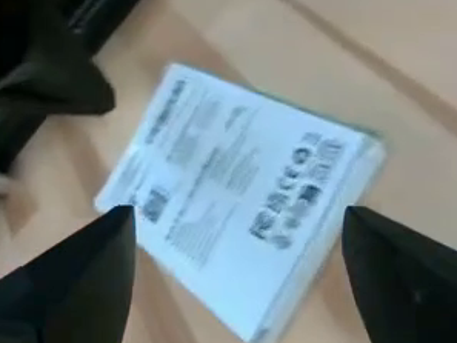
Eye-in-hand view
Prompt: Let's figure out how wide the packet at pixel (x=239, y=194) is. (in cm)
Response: 9.6

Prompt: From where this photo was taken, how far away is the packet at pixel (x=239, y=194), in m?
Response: 0.226

